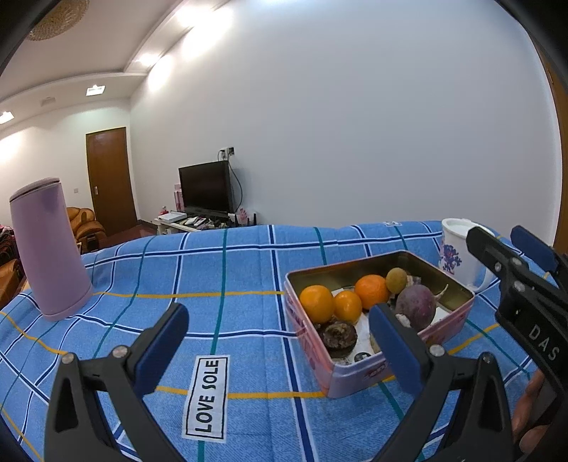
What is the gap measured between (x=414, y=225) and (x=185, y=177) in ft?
7.070

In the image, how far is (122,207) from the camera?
352.5cm

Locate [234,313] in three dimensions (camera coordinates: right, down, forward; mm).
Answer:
(-56, 89, 264)

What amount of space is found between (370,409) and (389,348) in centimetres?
10.8

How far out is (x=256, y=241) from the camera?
13.98 inches

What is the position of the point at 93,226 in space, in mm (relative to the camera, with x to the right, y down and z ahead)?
(-2796, -258, 2405)

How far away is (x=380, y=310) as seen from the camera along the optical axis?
9.7 cm

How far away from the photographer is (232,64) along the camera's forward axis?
1404 mm

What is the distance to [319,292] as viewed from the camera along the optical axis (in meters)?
0.211

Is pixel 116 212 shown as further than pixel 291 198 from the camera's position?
Yes

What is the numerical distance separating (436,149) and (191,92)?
233.0 cm

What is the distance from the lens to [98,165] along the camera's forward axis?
2899 mm

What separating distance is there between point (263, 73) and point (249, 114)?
1.199 feet

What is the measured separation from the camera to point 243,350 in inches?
8.05

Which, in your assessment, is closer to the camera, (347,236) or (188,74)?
(347,236)

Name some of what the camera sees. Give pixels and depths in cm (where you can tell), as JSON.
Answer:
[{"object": "pink metal tin", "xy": [359, 377], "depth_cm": 13.7}, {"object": "tall lilac flask", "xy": [50, 249]}, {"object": "white flowered mug", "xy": [462, 256], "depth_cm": 22.9}, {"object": "purple round root", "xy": [415, 307], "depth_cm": 18.4}, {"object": "small green-yellow fruit", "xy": [397, 280], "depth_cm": 22.2}]

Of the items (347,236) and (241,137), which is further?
(241,137)

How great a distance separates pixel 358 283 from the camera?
257 millimetres
